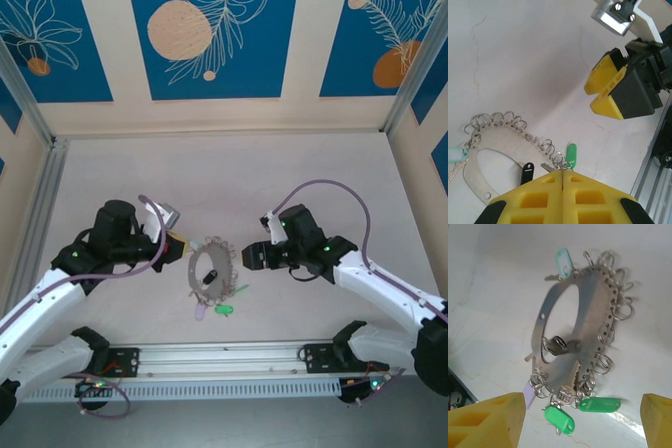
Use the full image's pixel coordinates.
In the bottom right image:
1. Check whether the keys @ (556, 344) sits less than 0.3 metres away from the jaw tips. Format: JSON
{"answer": true}
